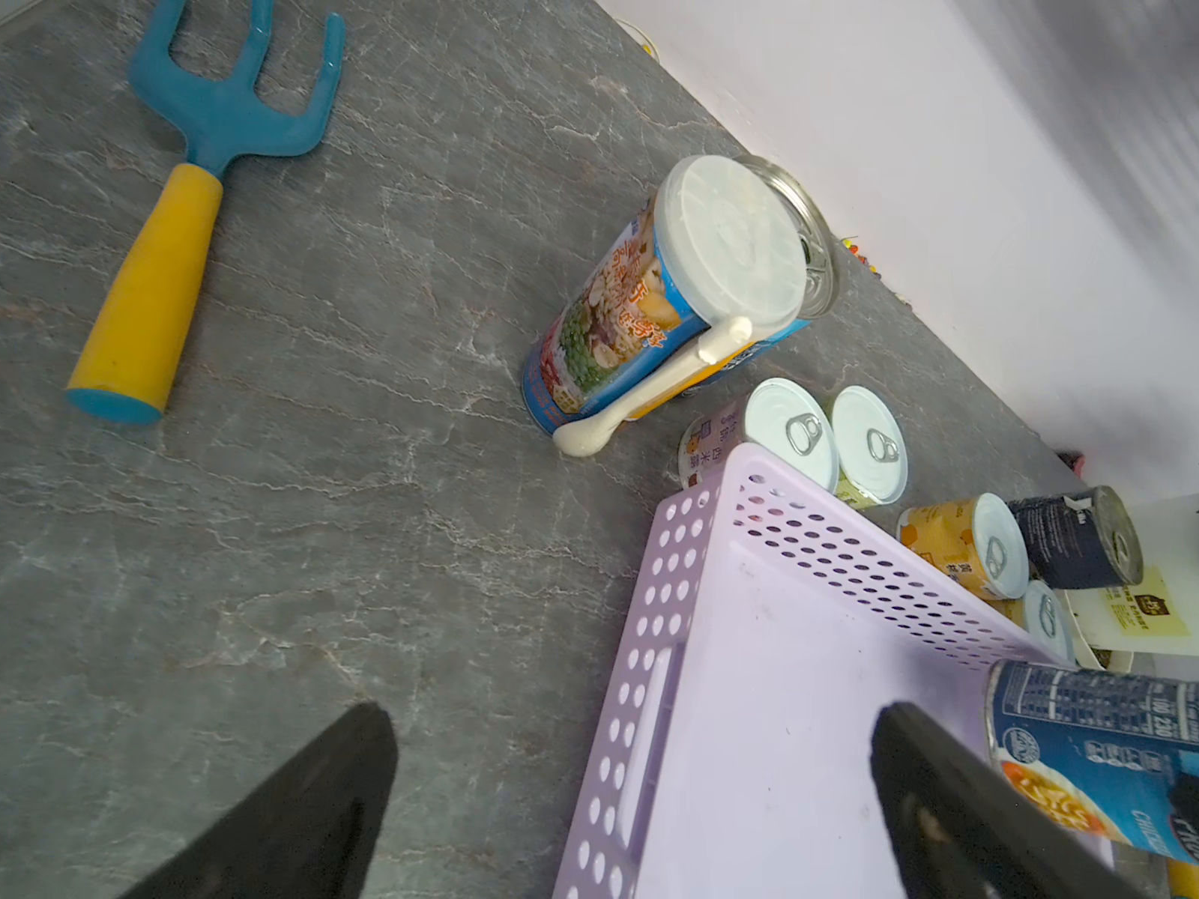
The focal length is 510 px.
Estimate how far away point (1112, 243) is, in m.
0.474
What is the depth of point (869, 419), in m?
0.342
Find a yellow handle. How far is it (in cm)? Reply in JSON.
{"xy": [121, 379], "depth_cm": 17.4}
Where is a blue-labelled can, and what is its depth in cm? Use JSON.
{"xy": [1095, 738], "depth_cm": 26.4}
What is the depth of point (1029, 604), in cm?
38.7
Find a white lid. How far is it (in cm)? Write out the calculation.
Position in the image: (725, 232)
Edge pixels: (673, 167), (785, 324)
Apparent size = sqrt((785 - 673)^2 + (324 - 167)^2) = 193 px
Real size: about 6.3 cm
Depth = focal length * real size / apparent size = 510 * 6.3 / 193 = 16.6 cm
